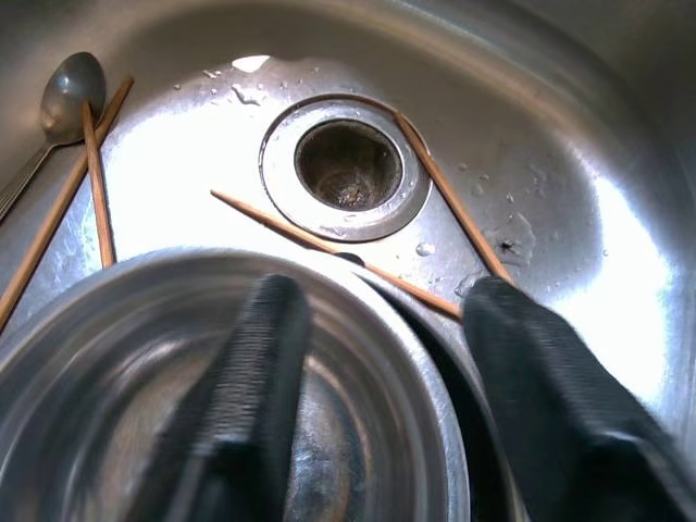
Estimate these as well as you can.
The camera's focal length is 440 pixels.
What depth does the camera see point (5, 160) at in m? About 0.228 meters
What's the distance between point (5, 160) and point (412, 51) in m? About 0.247 meters
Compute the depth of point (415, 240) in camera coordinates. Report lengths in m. About 0.265 meters
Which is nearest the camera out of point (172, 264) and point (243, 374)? Point (243, 374)
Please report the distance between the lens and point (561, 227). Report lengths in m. About 0.265 meters
